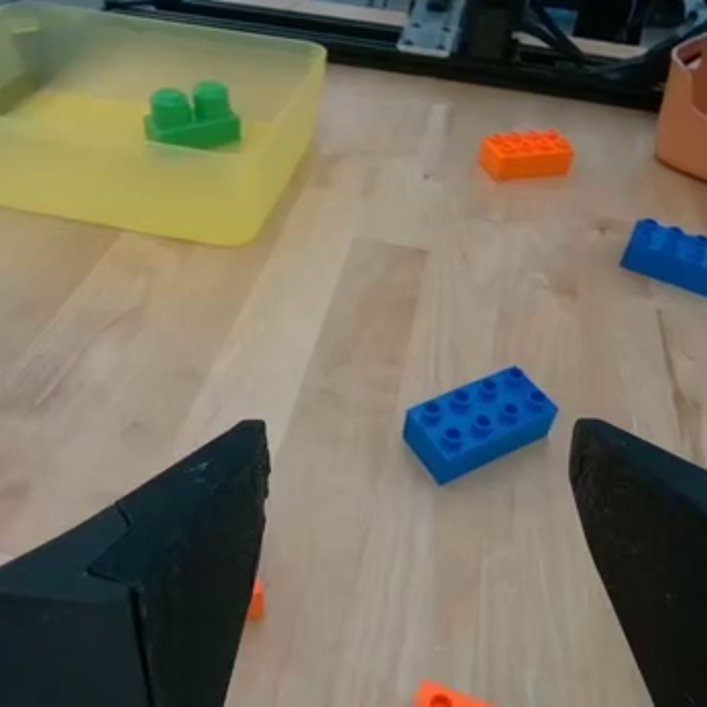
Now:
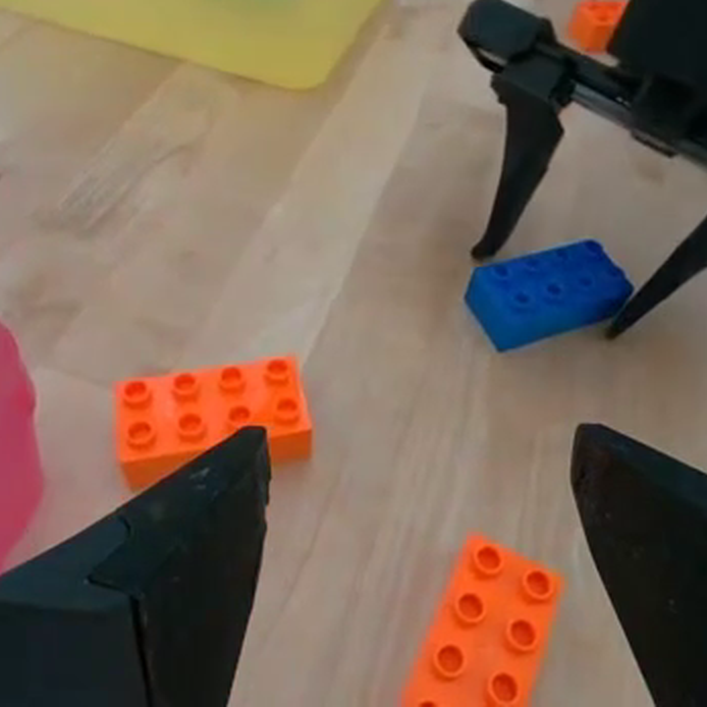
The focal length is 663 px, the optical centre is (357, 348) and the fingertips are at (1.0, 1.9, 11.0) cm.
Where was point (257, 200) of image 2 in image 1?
[199, 358]
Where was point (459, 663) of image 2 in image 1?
out of view
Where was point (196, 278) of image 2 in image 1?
[144, 443]
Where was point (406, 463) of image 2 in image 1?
[357, 612]
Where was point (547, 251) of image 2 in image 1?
[474, 383]
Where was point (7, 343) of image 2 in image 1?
out of view
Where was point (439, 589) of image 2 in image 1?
out of view
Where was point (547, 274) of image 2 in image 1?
[475, 405]
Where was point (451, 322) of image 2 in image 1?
[391, 463]
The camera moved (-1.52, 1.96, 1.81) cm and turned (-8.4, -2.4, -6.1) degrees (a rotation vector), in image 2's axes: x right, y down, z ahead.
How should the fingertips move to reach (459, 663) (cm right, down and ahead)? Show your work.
Match in image 1: out of view, so can't triangulate
Estimated depth ~ 18.4 cm
Right of the camera = (x - centre x) * depth / focal length = (459 - 357) * 18.4 / 663 = 2.8 cm
Down from the camera = (y - centre y) * depth / focal length = (663 - 348) * 18.4 / 663 = 8.7 cm
From the fingertips = (right, down, depth) - fingertips = (2.8, 8.7, 18.4) - (1.0, 1.9, 11.0) = (1.8, 6.8, 7.4) cm
Between the fingers? no
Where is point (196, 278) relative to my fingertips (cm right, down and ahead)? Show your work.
Match in image 1: (144, 443)
Lens distortion: small
With the camera's turn undone = (144, 443) rotated by (8.4, 2.4, 6.1) degrees = (172, 324)
Shift in y = 324 - 278 = 46 px
Pixels from centre = 324 - 348 = -24 px
Depth = (focal length * move down - pixels from centre * move ahead) / shift = (663 * 1.96 - (-24) * 1.81) / 46 = (1299.48 - (-43.44)) / 46 = 1342.92 / 46 = 29.2 cm
Right of the camera = (x - centre x) * depth / focal length = (196 - 357) * 29.2 / 663 = -7.1 cm
Down from the camera = (y - centre y) * depth / focal length = (278 - 348) * 29.2 / 663 = -3.1 cm
From the fingertips = (right, down, depth) - fingertips = (-7.1, -3.1, 29.2) - (1.0, 1.9, 11.0) = (-8.1, -5.0, 18.2) cm
Between the fingers? no
